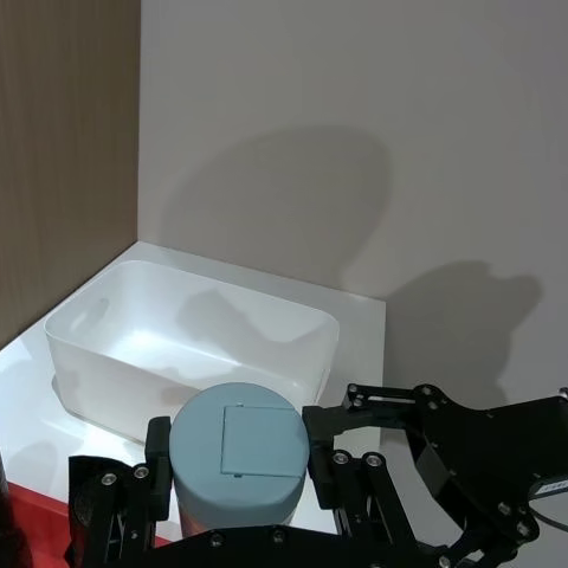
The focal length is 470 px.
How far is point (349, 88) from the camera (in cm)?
70.5
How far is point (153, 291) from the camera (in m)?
0.650
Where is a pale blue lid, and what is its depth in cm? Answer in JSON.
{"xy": [238, 440], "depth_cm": 17.0}
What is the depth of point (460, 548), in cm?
20.7
